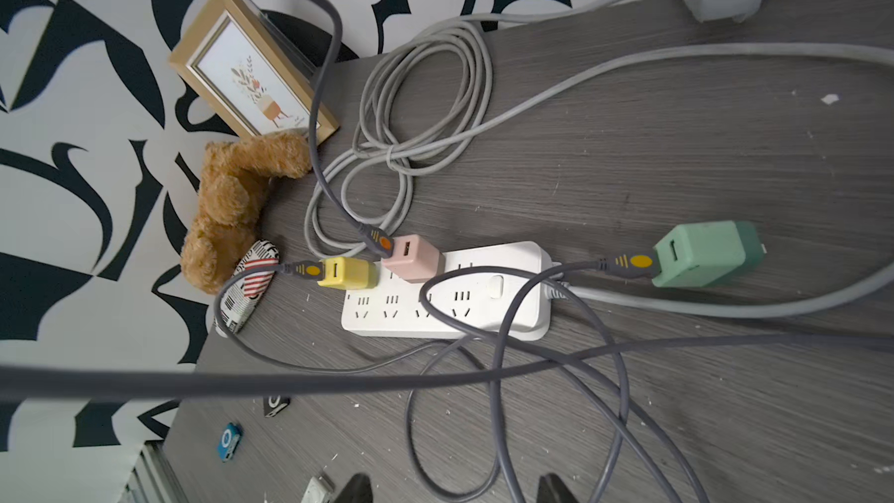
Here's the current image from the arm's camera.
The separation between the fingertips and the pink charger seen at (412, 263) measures 20.7 centimetres.
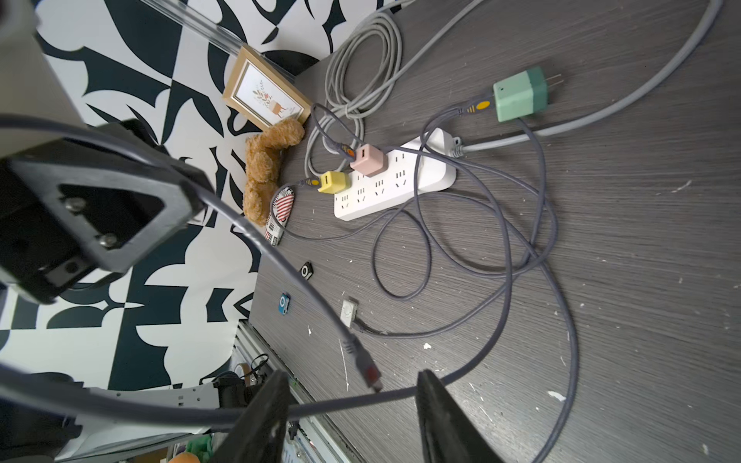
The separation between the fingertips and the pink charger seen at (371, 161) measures 32.2 centimetres.
